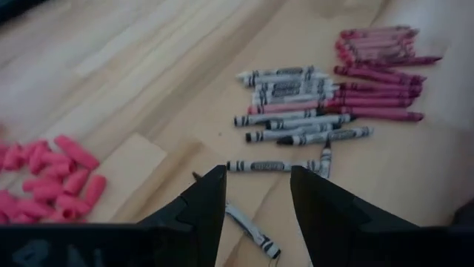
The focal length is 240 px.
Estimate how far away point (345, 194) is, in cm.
7.6
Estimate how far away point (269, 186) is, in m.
0.200
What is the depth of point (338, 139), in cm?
22.4
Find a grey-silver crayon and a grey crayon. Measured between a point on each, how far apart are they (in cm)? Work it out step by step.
Grey-silver crayon: pixel (257, 119), depth: about 22.7 cm
Grey crayon: pixel (285, 124), depth: about 22.4 cm
Offset in the image plane: about 2.7 cm
Depth offset = 22.7 - 22.4 = 0.3 cm
Total distance = sqrt(offset in the image plane^2 + depth offset^2) = sqrt(2.7^2 + 0.3^2) = 2.7 cm
